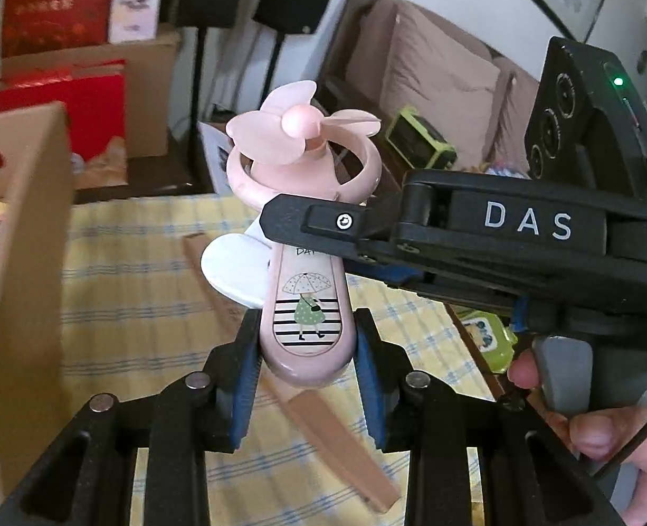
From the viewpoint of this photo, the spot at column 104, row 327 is 8.7 inches away.
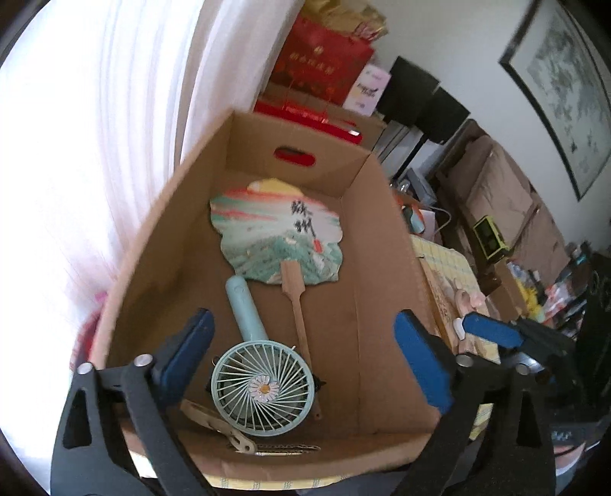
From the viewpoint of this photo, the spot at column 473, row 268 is 25.5 inches away.
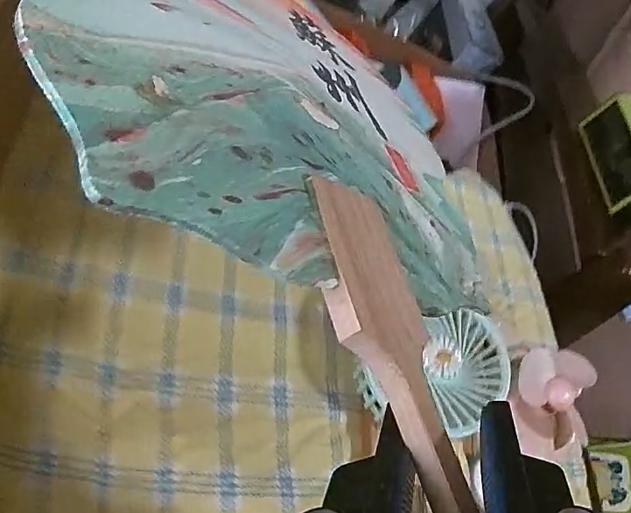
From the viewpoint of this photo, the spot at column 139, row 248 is 11.1 inches away.
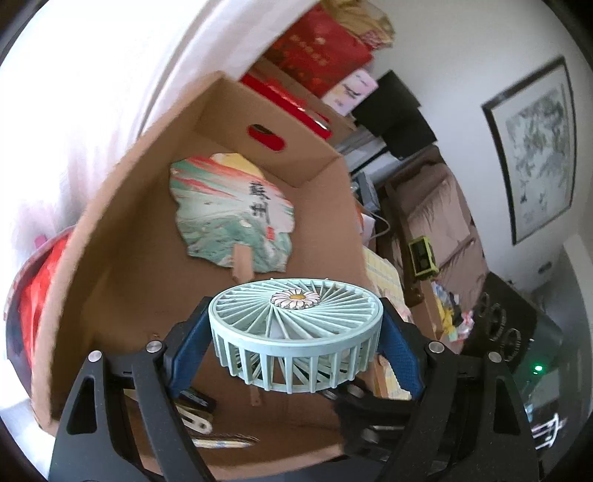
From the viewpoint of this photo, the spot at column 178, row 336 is 3.0 inches away.
